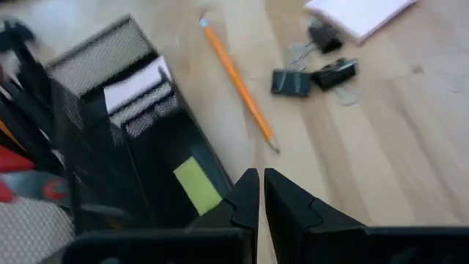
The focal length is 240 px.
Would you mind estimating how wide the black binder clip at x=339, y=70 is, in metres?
0.017 m.

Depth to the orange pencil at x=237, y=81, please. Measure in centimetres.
22.1 cm.

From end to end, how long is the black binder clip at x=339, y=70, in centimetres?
3.6 cm.

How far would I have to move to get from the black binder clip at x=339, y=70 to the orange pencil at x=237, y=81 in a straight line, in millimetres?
88 mm.

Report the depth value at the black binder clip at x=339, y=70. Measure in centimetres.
19.3 cm.

